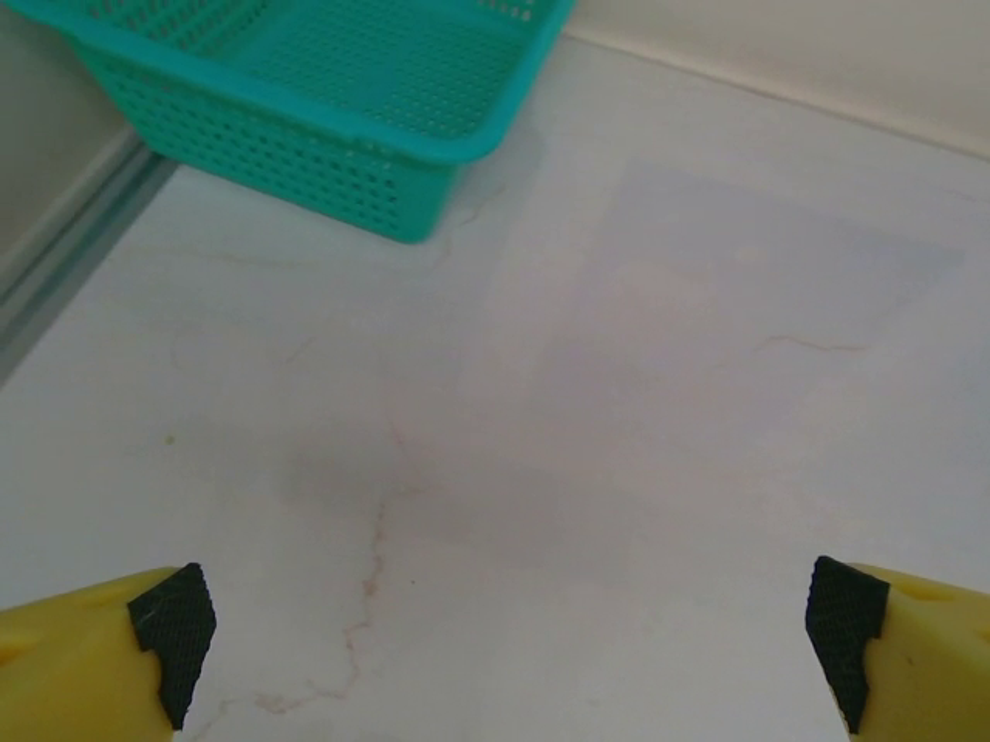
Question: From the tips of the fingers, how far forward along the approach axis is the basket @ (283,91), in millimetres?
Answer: about 238 millimeters

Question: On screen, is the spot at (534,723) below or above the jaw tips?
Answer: below

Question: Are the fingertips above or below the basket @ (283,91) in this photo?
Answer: below

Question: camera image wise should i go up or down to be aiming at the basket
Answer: up

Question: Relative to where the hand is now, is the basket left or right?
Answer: left

